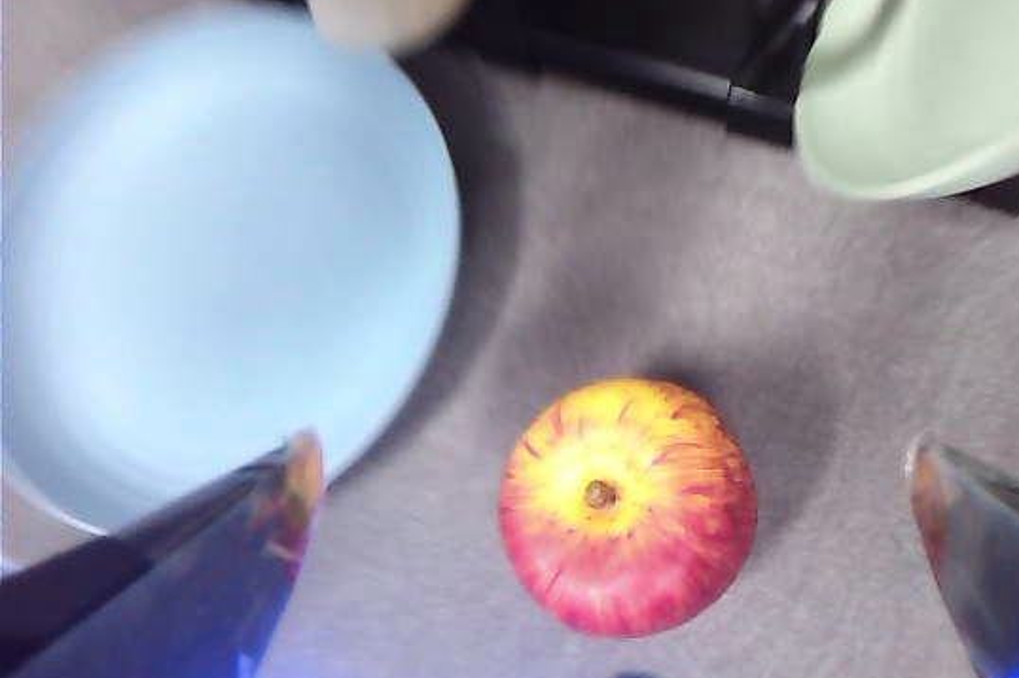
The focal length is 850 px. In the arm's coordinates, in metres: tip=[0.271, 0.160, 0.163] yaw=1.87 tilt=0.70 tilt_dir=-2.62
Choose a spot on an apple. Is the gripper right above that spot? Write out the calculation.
Apple: at (629, 502)
Spot straight below the gripper: (681, 501)
Error right in the image ~ -0.014 m
Error up in the image ~ 0.000 m
Image right, in the arm's axes = (cos(yaw), sin(yaw)) = (cos(1.87), sin(1.87)) = (-0.295, 0.956)
Image up, in the arm's axes = (-sin(yaw), cos(yaw)) = (-0.956, -0.295)
Move = error right * image right + error up * image up = -0.014 * (-0.295, 0.956) + 0.000 * (-0.956, -0.295) = (0.004, -0.013) m
Target = tip + move = (0.271, 0.160) + (0.004, -0.013) = (0.275, 0.147) m
Distance to move = sqrt(0.004**2 + (-0.013)**2) = 0.014 m
Lined up (within 0.02 m)? 0.014 < 0.02, so yes
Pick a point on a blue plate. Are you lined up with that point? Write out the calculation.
Blue plate: at (211, 250)
Spot straight below the gripper: (681, 501)
Error right in the image ~ -0.189 m
Error up in the image ~ 0.100 m
Image right, in the arm's axes = (cos(yaw), sin(yaw)) = (cos(1.87), sin(1.87)) = (-0.295, 0.956)
Image up, in the arm's axes = (-sin(yaw), cos(yaw)) = (-0.956, -0.295)
Move = error right * image right + error up * image up = -0.189 * (-0.295, 0.956) + 0.100 * (-0.956, -0.295) = (-0.040, -0.210) m
Target = tip + move = (0.271, 0.160) + (-0.040, -0.210) = (0.231, -0.050) m
Distance to move = sqrt((-0.040)**2 + (-0.210)**2) = 0.214 m
Lined up (within 0.02 m)? 0.214 >= 0.02, so no
